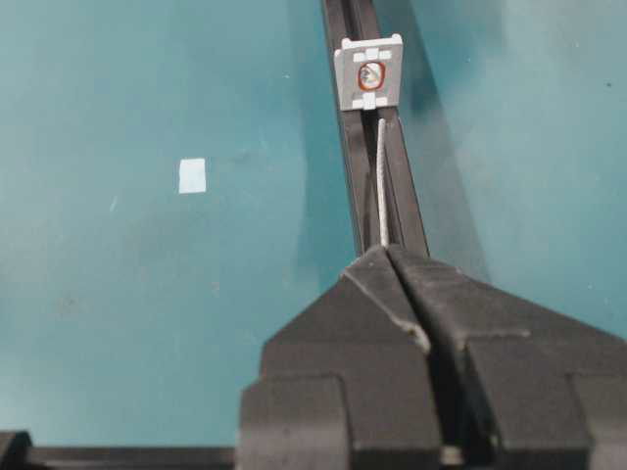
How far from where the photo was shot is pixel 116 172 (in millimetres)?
256

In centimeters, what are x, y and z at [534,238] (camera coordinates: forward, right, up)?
(23.1, 8.1, 0.2)

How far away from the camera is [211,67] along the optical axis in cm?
29.0

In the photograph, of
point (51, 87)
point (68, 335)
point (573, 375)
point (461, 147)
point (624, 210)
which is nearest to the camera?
point (573, 375)

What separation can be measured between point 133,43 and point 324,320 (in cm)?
24.8

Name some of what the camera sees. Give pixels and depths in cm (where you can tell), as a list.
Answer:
- black rail (364,196): 19.9 cm
- metal fitting (369,74): 20.7 cm
- wire (381,187)

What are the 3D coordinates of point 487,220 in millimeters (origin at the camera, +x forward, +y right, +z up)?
(236, 66, 9)

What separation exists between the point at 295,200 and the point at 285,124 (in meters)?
0.041

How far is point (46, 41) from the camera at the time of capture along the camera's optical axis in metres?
0.305

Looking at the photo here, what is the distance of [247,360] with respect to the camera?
0.208 meters

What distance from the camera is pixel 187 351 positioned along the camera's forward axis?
0.693 ft

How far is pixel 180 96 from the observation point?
28.0 centimetres

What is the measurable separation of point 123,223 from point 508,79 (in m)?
0.174

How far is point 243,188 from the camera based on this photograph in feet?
0.818

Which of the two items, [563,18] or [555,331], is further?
[563,18]

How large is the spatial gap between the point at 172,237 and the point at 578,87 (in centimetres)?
18.3

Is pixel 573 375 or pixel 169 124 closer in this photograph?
pixel 573 375

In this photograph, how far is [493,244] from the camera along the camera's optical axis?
0.755 ft
